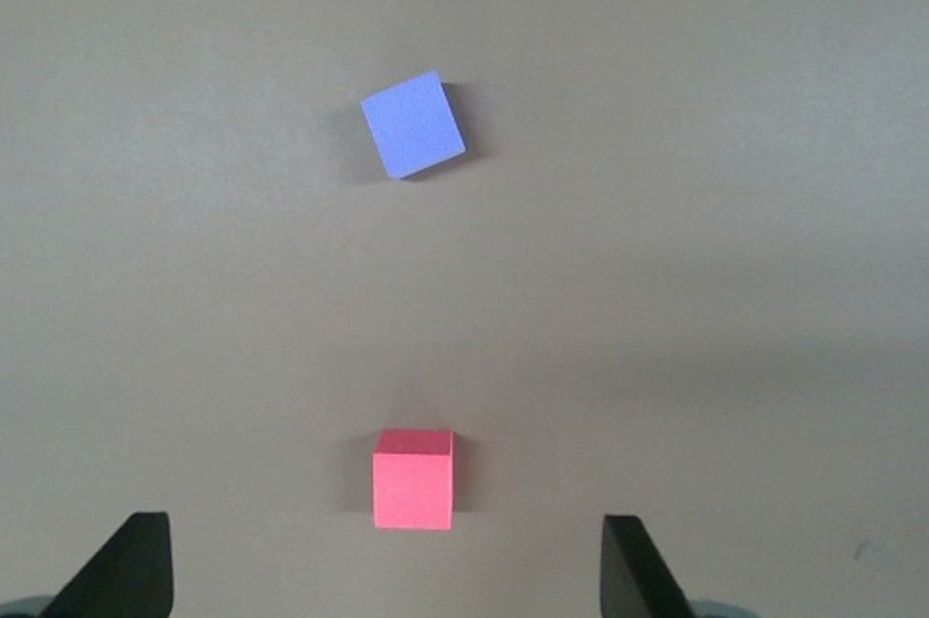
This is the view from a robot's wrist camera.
Would the fingertips go beyond being level with the pinkish-red cube seen at column 413, row 479 if the gripper moved 6.7 inches the way it points? Yes or no?
Answer: No
Going by the picture alone, is the purple-blue cube seen at column 413, row 125 up or down from the pinkish-red cube seen at column 413, row 479? One word.
Answer: Up
Is 12 inches forward too short, in the sense that the gripper's fingertips would stop short of the purple-blue cube seen at column 413, row 125? Yes or no?
Answer: Yes
